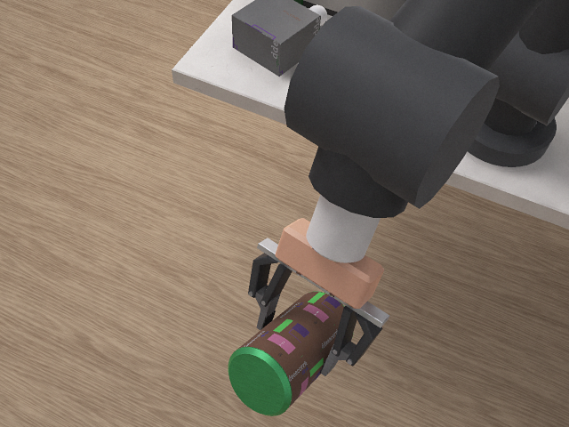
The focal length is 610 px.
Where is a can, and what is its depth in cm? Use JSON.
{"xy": [285, 354], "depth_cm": 51.0}
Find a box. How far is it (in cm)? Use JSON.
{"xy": [274, 32], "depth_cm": 86.9}
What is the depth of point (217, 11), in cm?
213.9
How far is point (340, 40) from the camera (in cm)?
40.2
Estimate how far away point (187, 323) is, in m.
1.443
